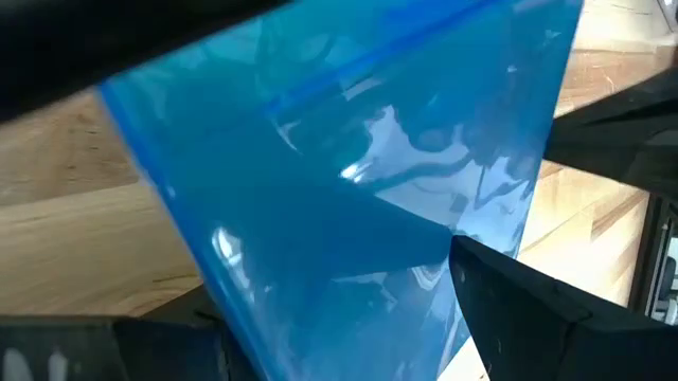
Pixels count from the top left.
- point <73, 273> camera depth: 63 millimeters
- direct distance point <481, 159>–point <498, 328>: 54 millimeters
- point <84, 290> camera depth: 64 millimeters
